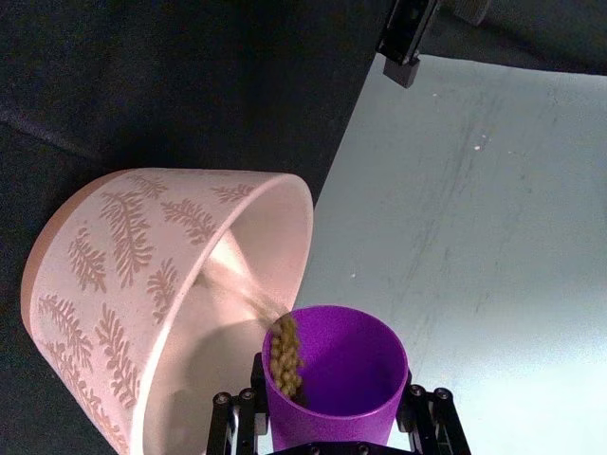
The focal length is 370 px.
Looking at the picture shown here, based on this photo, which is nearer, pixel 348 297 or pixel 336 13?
pixel 336 13

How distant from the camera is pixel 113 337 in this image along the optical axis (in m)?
0.111

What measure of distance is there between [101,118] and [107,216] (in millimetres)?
48

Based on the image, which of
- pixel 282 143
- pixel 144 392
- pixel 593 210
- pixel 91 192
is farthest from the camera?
pixel 593 210

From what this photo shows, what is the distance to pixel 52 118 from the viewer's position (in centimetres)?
13.5

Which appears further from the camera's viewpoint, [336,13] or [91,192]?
[336,13]

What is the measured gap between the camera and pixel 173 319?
0.105 m

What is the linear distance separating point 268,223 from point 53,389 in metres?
0.135

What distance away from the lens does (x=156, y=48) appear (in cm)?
16.8

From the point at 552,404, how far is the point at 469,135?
0.512m

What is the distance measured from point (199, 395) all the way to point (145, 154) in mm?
127

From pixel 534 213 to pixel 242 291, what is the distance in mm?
669

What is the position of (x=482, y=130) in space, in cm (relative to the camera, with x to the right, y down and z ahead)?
(36.0, -19.6, 74.5)

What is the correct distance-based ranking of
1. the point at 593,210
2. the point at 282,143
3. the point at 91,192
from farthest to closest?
the point at 593,210, the point at 282,143, the point at 91,192

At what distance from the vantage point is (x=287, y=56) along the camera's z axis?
0.941 feet

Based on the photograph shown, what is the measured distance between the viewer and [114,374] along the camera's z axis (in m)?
0.110

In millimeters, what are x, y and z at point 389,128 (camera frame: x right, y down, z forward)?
(183, -211, 788)

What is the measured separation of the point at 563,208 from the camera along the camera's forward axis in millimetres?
687

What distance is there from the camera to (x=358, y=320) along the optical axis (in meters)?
0.158

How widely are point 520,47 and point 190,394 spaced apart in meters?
0.768

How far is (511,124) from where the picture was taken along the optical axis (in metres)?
0.734

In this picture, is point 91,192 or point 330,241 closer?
point 91,192

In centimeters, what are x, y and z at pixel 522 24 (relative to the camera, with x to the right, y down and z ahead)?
(38.7, -36.1, 65.4)
